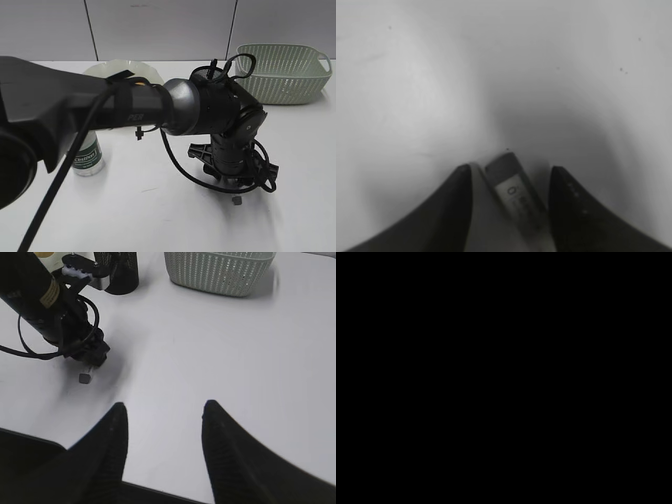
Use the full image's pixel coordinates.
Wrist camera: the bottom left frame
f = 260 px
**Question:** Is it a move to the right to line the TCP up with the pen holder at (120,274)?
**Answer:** No

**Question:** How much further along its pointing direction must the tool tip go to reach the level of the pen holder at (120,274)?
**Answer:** Around 0.391 m

